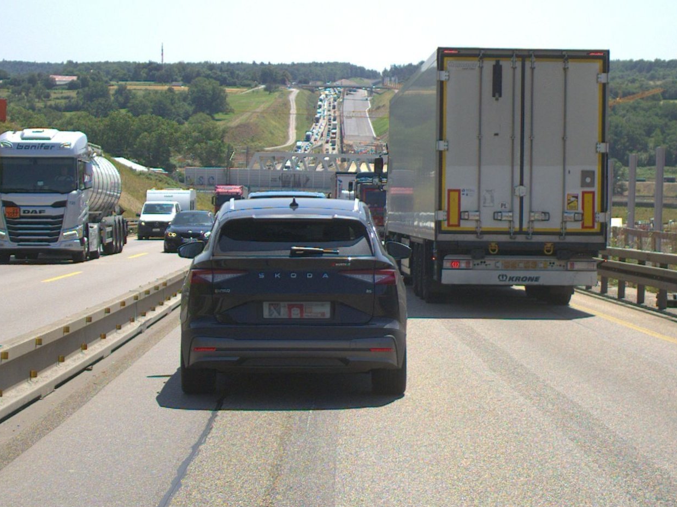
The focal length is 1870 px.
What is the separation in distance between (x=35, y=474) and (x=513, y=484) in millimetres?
2731

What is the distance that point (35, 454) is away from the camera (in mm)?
11600

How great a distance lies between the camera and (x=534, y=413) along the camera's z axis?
14265 millimetres

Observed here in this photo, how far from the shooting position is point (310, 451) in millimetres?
11846

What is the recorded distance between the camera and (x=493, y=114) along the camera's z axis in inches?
1093

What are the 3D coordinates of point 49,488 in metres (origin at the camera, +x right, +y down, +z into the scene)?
(-1.57, 1.27, 10.20)

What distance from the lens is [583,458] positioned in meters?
11.7

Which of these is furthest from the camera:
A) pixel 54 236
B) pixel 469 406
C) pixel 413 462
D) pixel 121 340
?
pixel 54 236

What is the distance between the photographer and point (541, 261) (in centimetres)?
2792

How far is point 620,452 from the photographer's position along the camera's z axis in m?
12.0

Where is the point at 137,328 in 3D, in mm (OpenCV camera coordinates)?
(-2217, 821, 20625)

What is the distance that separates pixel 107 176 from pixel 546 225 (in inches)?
1041

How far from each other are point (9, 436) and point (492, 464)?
134 inches

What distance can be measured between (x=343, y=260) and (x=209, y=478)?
3.69 metres

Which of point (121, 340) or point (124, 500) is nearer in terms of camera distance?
point (124, 500)

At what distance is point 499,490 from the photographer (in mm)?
10308

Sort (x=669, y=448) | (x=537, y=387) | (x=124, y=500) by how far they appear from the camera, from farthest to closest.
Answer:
1. (x=537, y=387)
2. (x=669, y=448)
3. (x=124, y=500)

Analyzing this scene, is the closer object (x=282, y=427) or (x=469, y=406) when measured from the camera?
(x=282, y=427)

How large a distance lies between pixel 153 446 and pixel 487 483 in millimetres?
2512

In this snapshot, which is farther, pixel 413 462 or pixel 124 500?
pixel 413 462

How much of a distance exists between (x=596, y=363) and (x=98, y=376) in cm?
519

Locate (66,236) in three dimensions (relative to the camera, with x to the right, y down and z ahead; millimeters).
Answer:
(-7528, -467, 51740)

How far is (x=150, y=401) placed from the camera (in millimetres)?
14816
